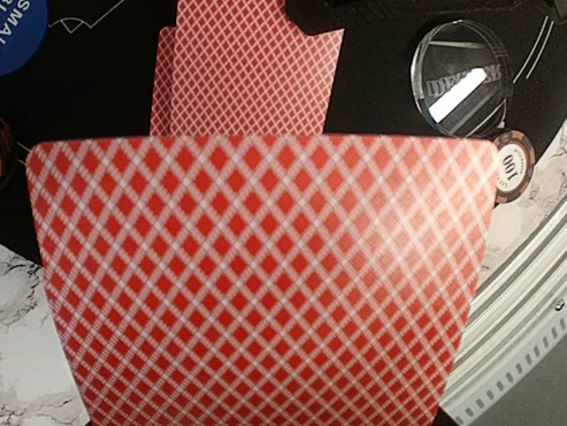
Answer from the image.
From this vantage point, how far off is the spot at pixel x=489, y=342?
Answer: Roughly 24.5 centimeters from the viewpoint.
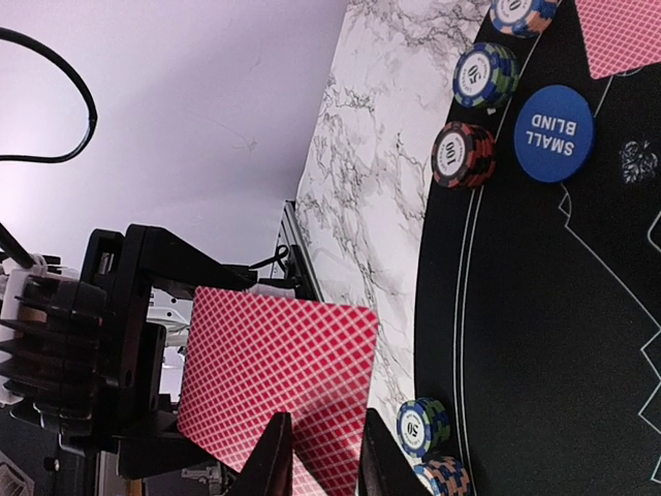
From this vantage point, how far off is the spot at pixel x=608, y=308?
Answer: Roughly 11.2 centimeters from the viewpoint.
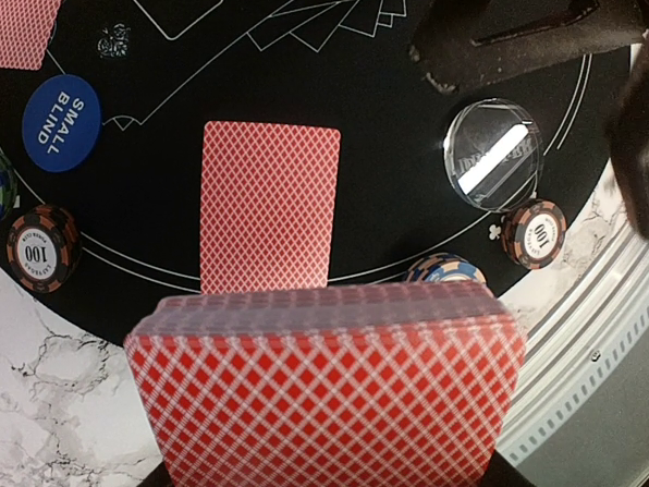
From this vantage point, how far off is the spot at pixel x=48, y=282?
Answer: Roughly 14.5 centimeters from the viewpoint.
